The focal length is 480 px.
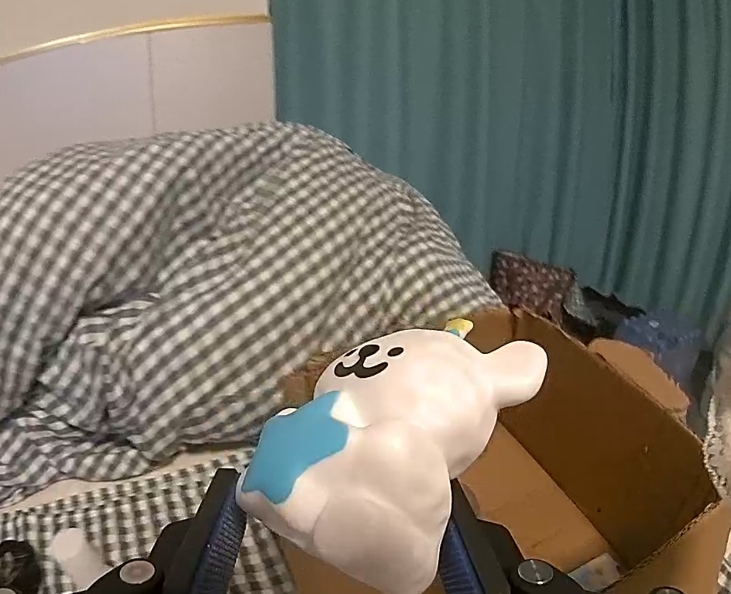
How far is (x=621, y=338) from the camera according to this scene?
1601 mm

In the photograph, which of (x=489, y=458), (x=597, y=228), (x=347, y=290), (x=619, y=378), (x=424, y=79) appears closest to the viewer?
(x=619, y=378)

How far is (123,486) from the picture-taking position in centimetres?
43.5

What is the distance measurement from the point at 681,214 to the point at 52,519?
7.550ft

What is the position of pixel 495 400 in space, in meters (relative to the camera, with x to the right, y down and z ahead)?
(0.027, 0.021, 0.095)

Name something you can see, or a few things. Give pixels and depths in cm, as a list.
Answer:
- white bear toy (397, 450): 7.7 cm
- open cardboard box (607, 450): 36.3 cm
- white cap (72, 546): 27.0 cm
- bunched checked duvet (158, 279): 46.2 cm

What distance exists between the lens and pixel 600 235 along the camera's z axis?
215.5cm

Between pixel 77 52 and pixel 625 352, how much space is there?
1.29 meters

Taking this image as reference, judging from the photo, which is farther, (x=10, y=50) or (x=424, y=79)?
(x=424, y=79)

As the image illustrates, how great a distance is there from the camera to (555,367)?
0.42m

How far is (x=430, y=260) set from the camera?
0.58m

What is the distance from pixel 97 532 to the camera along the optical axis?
37.8 cm

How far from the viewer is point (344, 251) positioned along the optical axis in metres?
0.53

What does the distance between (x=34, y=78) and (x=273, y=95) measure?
656 millimetres

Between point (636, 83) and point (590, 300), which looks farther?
point (590, 300)

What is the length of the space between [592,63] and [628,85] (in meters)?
0.21

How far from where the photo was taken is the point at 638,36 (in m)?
1.67

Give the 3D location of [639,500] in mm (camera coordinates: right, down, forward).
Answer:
(233, 160, 326)
